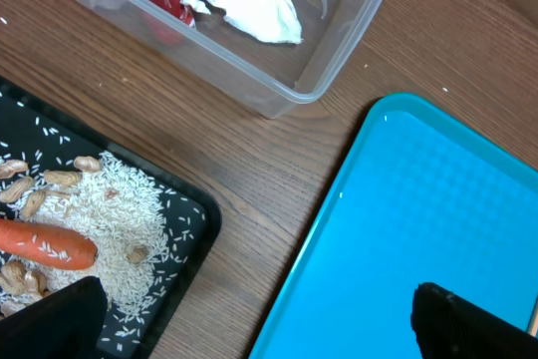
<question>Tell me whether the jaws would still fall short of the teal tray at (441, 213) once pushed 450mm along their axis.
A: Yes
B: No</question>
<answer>B</answer>
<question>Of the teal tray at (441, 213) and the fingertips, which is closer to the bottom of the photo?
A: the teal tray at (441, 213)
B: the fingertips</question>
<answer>B</answer>
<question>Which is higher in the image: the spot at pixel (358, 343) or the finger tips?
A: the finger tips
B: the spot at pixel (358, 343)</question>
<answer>A</answer>
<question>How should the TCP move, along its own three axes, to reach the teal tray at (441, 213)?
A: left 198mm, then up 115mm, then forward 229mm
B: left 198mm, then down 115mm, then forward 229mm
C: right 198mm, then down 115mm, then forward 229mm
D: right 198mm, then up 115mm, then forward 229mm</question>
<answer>C</answer>
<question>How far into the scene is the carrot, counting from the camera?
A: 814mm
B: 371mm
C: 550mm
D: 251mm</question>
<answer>D</answer>
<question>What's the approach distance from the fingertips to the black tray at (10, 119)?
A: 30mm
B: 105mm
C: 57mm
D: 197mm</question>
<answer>D</answer>
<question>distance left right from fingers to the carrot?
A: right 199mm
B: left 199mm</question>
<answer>B</answer>
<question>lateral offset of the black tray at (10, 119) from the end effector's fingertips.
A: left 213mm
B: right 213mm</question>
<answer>A</answer>
